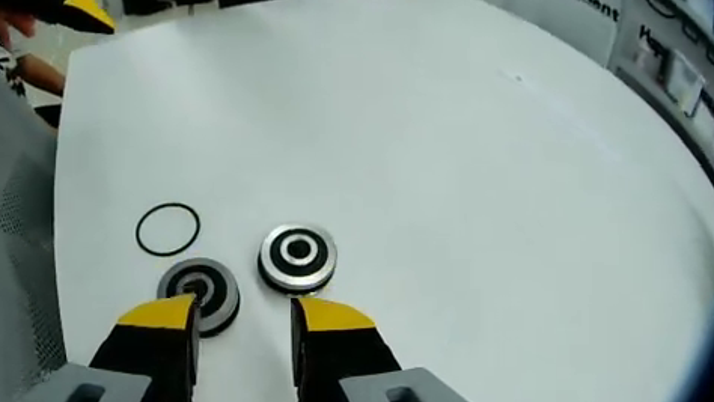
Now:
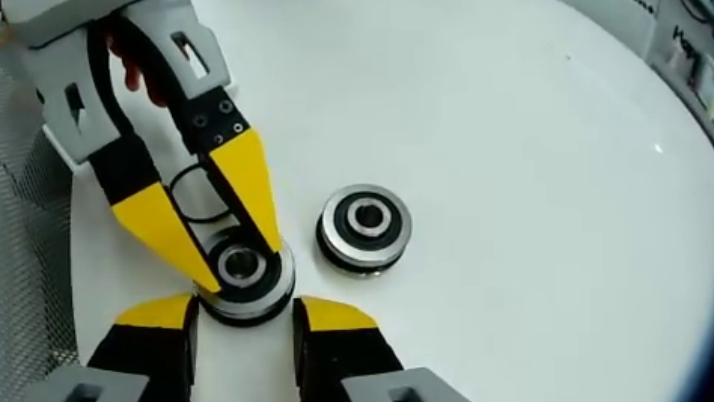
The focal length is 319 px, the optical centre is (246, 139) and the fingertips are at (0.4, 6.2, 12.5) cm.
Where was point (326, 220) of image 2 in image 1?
[264, 253]
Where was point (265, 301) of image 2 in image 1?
[213, 318]
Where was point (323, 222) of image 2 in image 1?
[261, 254]
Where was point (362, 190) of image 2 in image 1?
[295, 227]
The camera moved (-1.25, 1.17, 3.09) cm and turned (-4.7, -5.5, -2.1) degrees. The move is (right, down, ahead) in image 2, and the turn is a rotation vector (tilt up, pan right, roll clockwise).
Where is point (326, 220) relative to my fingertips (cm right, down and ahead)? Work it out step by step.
In image 1: (264, 253)
Lens distortion: too large to triangulate
Estimated depth ≈ 13.4 cm
Right of the camera ≈ 3.5 cm
Down from the camera ≈ 3.6 cm
From the fingertips = (right, down, depth) - fingertips = (3.5, 3.6, 13.4) - (0.4, 6.2, 12.5) = (3.1, -2.6, 0.9) cm
Between the fingers? no
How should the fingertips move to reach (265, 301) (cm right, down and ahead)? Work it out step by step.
In image 1: (213, 318)
Lens distortion: too large to triangulate
Estimated depth ≈ 11.1 cm
Right of the camera ≈ 0.7 cm
Down from the camera ≈ 6.2 cm
From the fingertips = (right, down, depth) - fingertips = (0.7, 6.2, 11.1) - (0.4, 6.2, 12.5) = (0.3, 0.0, -1.4) cm
Between the fingers? yes
